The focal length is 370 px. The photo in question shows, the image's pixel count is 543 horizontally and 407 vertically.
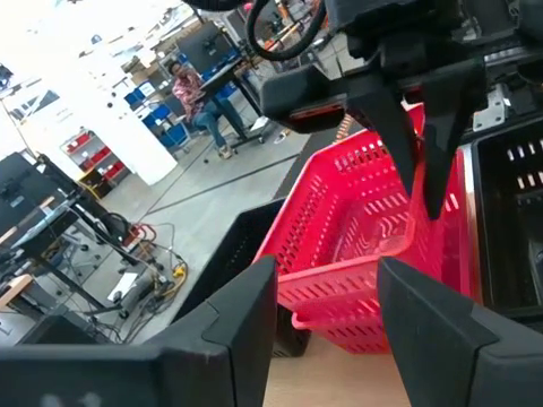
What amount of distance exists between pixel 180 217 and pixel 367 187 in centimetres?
373.2

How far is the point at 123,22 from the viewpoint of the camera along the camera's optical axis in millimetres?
4633

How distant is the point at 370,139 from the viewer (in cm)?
29.5

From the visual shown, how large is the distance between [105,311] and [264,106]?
10.145 ft

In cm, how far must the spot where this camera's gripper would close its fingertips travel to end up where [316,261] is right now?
17.5

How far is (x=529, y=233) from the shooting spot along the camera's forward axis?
0.789ft

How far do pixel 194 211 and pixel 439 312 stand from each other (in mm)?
3818

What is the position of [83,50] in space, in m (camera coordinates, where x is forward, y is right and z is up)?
(4.523, -2.248, 1.836)

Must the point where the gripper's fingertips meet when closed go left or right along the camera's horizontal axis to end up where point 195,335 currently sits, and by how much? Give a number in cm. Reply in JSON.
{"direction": "left", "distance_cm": 3.0}

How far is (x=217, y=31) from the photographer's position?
3922mm

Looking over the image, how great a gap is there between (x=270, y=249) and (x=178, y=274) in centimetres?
281.2

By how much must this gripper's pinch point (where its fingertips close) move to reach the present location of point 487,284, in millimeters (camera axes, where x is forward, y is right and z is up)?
(63, 88, -19)

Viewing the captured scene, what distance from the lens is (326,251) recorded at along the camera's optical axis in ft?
0.97

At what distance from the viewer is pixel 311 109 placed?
233mm

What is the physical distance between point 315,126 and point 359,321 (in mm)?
134

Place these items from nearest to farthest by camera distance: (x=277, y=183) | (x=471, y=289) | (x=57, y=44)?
(x=471, y=289), (x=277, y=183), (x=57, y=44)

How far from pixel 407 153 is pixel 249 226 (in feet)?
0.77

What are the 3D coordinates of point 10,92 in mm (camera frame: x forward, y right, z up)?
(4372, -2980, 1277)

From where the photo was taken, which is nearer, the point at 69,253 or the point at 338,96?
the point at 338,96

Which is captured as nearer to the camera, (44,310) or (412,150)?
(412,150)

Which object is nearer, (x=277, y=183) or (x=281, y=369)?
(x=281, y=369)

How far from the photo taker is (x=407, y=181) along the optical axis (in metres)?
0.21

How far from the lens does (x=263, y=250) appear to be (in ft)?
0.82

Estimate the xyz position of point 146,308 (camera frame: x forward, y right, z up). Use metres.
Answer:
(2.818, -0.940, -0.791)

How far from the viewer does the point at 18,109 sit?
4469 millimetres

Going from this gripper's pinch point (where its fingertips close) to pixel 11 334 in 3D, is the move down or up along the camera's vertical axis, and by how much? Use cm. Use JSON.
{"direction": "down", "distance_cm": 78.0}

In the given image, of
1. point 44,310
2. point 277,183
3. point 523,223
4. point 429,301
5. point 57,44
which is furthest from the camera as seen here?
point 57,44
